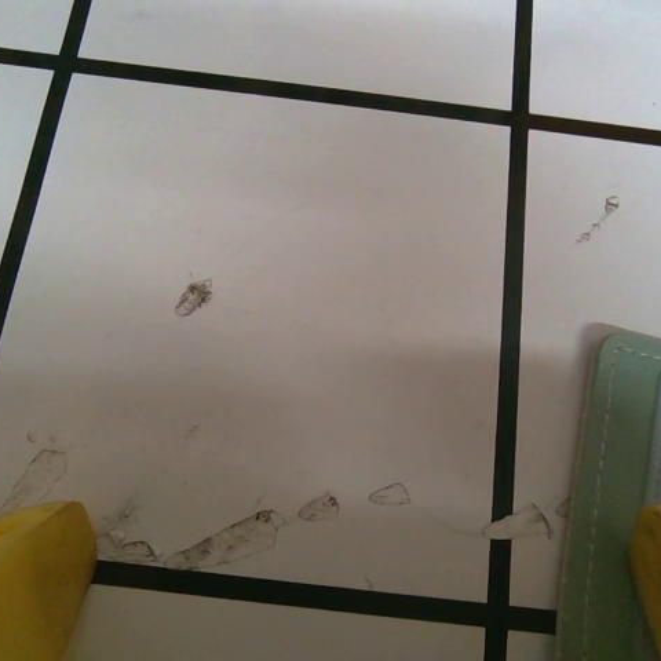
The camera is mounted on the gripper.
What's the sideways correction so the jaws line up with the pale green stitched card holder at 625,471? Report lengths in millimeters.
right: 50 mm

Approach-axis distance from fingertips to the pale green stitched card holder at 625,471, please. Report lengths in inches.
0.4 in

